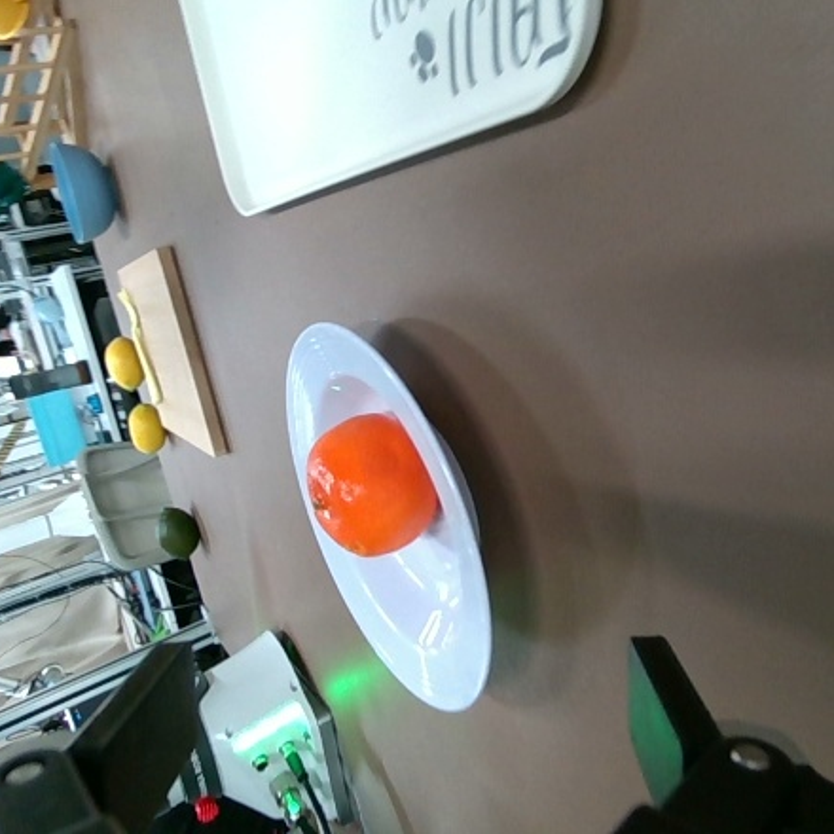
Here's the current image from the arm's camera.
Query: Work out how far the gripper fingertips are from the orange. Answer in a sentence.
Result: That's about 20 cm.
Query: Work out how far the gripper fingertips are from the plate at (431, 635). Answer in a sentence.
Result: That's about 26 cm.
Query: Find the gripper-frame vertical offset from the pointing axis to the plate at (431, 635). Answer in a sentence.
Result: Go 11 cm down.
